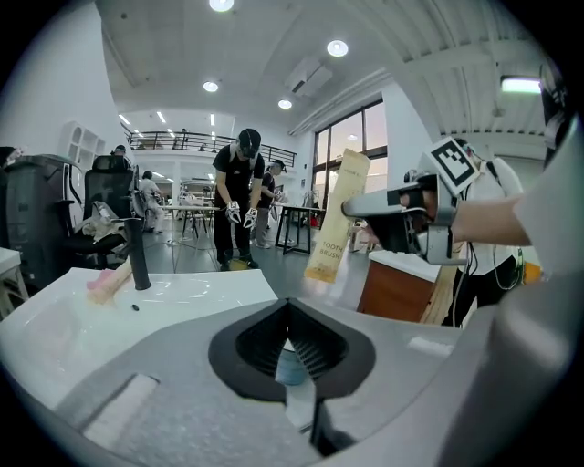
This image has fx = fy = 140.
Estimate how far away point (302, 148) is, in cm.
586.3
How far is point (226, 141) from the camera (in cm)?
487.2
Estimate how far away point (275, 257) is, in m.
1.93
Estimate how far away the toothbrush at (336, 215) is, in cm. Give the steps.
True span ≈ 4.0 cm
Endpoints: (326, 212), (352, 221)
Span in pixels = √((352 − 326)² + (221 − 212)²) = 28 px
Distance from the camera = focal length × true span / span in pixels = 140 × 4.0 / 28 = 20.0 cm
